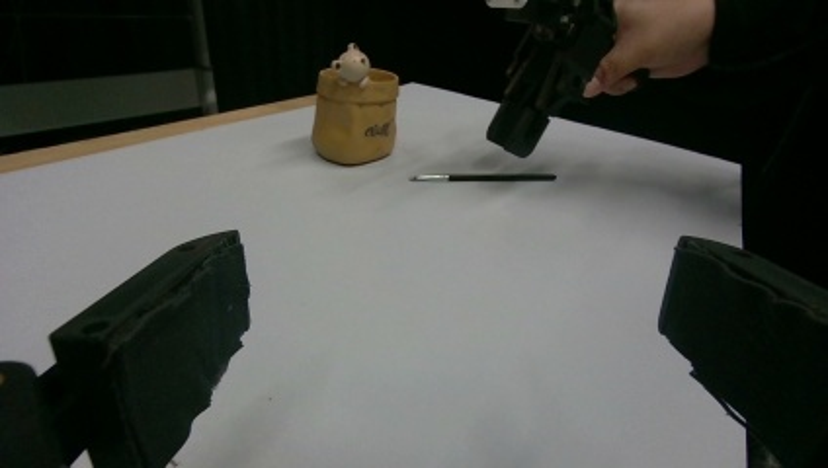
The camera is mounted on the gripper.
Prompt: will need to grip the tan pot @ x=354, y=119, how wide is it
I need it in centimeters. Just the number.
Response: 7.6

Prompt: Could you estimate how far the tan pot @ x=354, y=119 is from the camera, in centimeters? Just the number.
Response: 38.5

